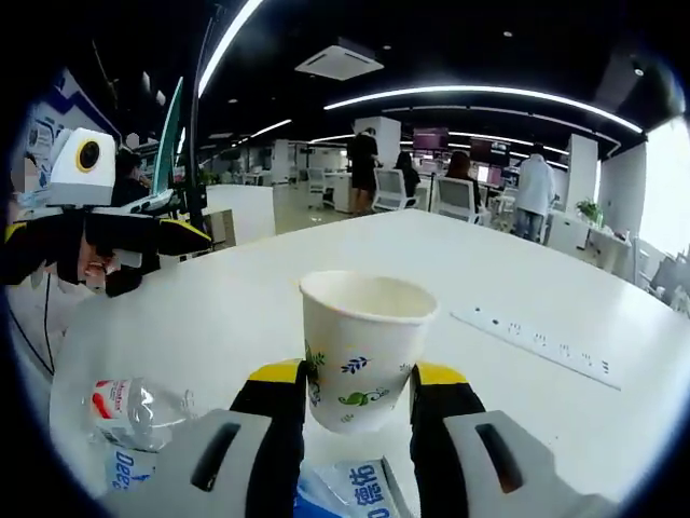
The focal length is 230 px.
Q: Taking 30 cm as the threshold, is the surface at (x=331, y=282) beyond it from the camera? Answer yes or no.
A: no
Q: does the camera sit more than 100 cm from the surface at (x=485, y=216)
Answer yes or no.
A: yes
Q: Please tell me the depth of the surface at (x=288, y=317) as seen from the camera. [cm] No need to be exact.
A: 26 cm
